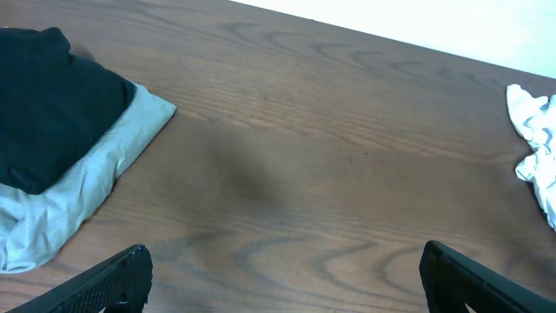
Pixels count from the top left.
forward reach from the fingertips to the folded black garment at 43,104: 9 in
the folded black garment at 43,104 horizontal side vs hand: Left
